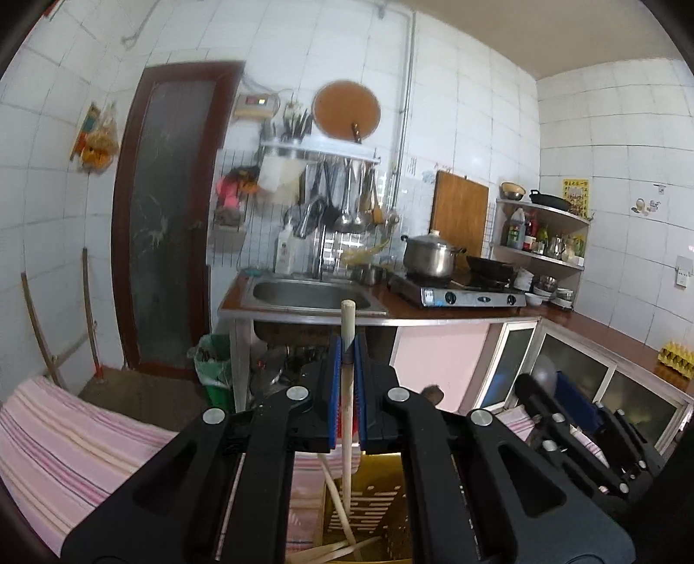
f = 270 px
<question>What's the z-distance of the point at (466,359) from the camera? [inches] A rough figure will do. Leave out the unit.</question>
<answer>47</answer>
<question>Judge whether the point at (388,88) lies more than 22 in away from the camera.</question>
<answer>yes</answer>
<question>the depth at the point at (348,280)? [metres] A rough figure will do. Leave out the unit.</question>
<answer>1.38</answer>
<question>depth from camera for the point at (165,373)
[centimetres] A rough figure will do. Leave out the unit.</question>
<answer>134</answer>
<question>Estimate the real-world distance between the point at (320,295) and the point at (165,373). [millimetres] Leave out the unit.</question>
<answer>1199</answer>
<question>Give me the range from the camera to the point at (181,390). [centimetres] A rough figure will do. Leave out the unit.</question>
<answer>127</answer>
